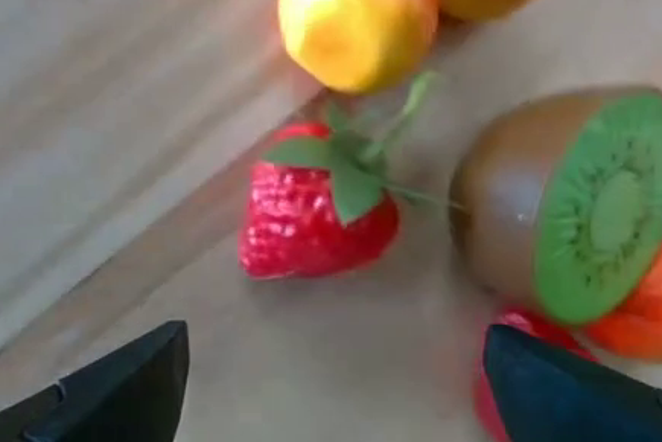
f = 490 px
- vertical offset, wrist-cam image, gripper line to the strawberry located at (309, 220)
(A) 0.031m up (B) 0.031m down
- A
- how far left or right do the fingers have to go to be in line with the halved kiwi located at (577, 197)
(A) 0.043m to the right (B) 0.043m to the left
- A
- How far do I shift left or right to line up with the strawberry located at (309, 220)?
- 0.006m to the left
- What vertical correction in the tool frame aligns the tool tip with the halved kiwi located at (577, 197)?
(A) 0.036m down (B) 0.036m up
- B
